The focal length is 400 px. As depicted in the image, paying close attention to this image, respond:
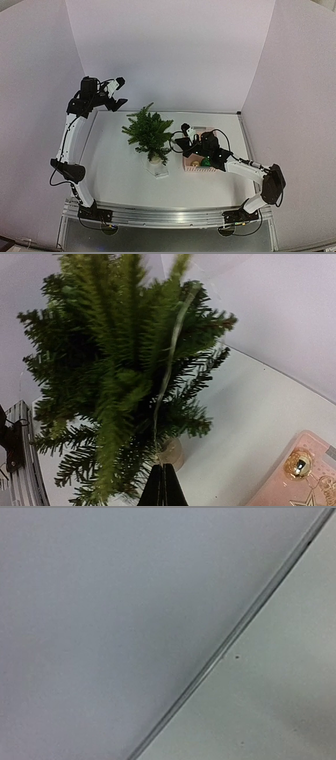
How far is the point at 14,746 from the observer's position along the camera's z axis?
1.562ft

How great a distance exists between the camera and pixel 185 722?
0.61 m

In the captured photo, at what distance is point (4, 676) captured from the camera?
428 mm

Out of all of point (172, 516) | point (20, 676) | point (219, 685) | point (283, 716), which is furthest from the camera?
point (219, 685)

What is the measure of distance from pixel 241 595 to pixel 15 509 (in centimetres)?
40.5

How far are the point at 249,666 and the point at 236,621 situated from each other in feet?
0.31

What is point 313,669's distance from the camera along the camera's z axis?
0.55 meters

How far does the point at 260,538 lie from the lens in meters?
0.62

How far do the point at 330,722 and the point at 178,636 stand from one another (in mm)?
253

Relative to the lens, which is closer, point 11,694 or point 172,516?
point 11,694

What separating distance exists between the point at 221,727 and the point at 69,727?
0.22 meters

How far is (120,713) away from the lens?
1.899 ft

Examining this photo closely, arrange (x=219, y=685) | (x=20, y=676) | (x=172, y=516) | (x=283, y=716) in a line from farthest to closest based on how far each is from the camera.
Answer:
1. (x=219, y=685)
2. (x=283, y=716)
3. (x=172, y=516)
4. (x=20, y=676)

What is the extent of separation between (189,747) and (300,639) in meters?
0.24

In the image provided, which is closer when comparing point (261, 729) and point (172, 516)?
point (172, 516)

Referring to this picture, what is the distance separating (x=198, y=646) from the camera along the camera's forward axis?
24.82 inches

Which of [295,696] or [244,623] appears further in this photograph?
[244,623]

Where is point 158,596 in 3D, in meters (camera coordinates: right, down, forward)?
(-0.013, -0.050, 0.532)

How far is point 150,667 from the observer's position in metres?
0.58

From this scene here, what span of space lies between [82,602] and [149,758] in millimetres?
283

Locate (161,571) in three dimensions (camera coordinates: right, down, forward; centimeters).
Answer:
(-0.9, -8.2, 51.3)

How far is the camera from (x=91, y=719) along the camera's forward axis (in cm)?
54.7

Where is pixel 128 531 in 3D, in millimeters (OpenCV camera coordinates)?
(-47, -120, 454)
